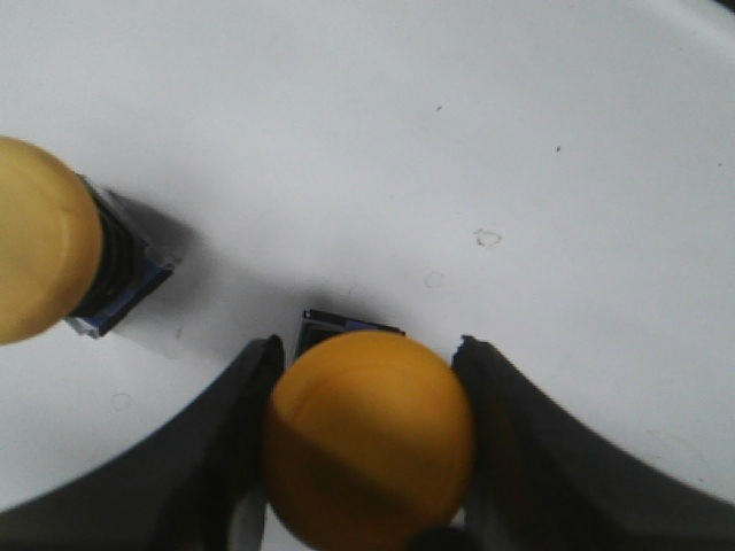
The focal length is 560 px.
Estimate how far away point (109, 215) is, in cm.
13.6
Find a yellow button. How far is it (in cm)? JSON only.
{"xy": [49, 218], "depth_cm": 10.3}
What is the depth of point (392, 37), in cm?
19.3
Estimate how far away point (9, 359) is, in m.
0.17
